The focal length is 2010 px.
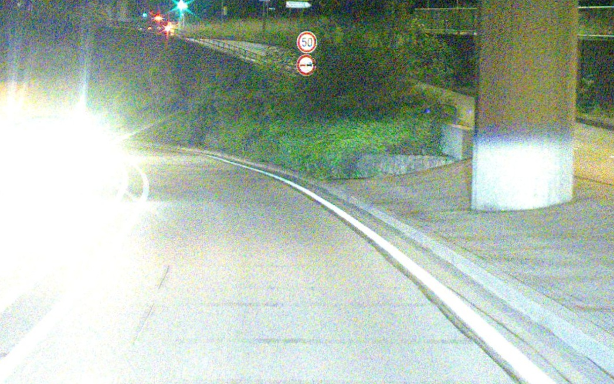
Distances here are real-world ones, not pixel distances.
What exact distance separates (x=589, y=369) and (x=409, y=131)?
30.3 metres

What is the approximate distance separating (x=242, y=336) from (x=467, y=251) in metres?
6.84

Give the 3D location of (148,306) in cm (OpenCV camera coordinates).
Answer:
(-125, 89, 1584)

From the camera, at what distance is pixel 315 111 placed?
180 ft

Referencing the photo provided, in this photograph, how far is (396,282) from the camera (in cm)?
1826

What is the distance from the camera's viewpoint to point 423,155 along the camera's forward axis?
134 ft

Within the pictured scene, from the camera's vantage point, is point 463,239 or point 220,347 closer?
point 220,347

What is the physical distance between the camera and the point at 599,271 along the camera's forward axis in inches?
693

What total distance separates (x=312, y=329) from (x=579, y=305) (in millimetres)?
1975

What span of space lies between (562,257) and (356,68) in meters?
28.3

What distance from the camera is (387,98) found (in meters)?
45.1

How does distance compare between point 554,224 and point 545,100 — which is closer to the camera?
point 554,224

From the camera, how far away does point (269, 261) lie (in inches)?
815

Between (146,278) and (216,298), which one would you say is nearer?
(216,298)

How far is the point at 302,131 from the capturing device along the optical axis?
186 feet

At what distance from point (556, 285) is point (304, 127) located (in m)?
39.4

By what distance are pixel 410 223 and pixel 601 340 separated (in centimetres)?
1395

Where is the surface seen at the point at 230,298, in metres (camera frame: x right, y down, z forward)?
(-0.63, 0.87, 16.53)

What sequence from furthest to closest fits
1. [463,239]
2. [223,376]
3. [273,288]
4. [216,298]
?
[463,239] → [273,288] → [216,298] → [223,376]

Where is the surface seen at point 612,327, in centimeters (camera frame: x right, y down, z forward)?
(200, 88, 1316)

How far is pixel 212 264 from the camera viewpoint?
20.1 meters

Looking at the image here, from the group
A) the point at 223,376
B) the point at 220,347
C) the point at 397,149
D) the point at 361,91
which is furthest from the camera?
the point at 361,91

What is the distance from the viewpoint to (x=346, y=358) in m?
12.6
